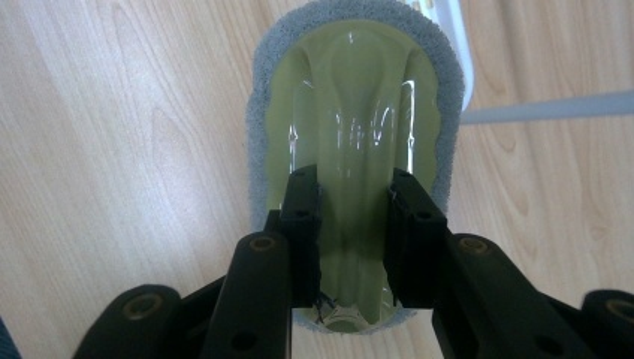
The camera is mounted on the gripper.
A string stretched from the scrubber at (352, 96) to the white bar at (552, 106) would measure 223 mm.
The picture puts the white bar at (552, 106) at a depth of 238 mm.
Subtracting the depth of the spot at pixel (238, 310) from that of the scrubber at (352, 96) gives 36 mm.
